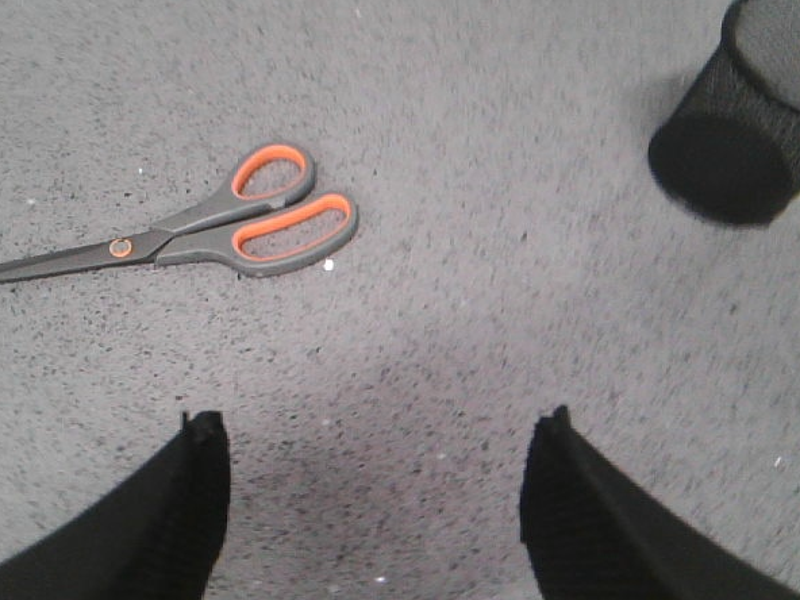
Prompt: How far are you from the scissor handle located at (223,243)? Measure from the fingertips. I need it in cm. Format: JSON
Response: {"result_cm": 24.0}

